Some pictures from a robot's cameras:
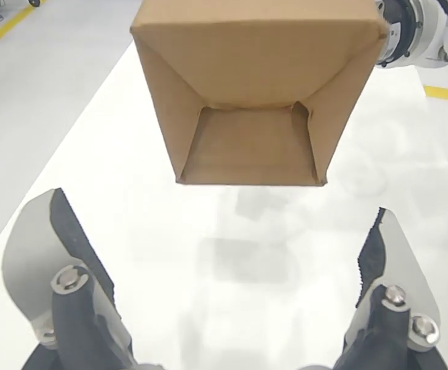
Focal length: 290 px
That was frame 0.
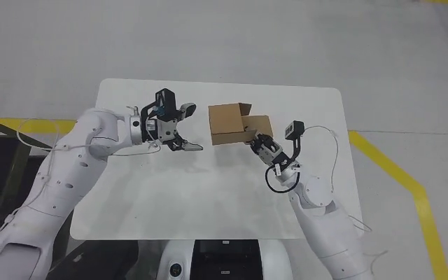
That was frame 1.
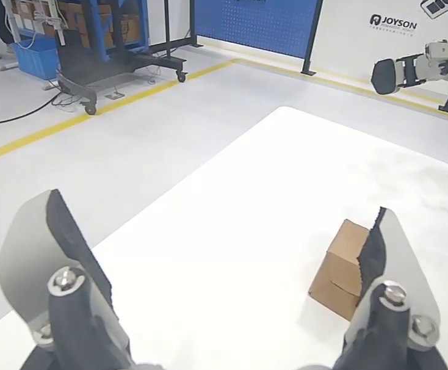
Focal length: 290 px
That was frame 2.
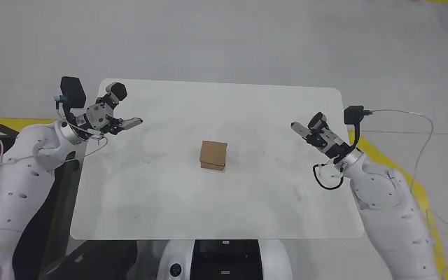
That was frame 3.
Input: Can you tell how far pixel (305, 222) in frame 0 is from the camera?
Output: about 37.4 cm
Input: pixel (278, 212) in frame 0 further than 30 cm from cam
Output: yes
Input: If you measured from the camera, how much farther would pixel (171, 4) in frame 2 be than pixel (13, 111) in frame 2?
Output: about 123.2 cm
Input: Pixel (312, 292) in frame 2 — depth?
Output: about 37.4 cm
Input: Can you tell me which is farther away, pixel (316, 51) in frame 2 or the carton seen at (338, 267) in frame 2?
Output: pixel (316, 51) in frame 2
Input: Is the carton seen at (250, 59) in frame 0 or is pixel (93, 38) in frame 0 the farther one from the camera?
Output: pixel (93, 38) in frame 0
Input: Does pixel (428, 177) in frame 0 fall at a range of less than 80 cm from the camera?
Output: yes
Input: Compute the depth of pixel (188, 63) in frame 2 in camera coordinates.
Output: about 321.9 cm
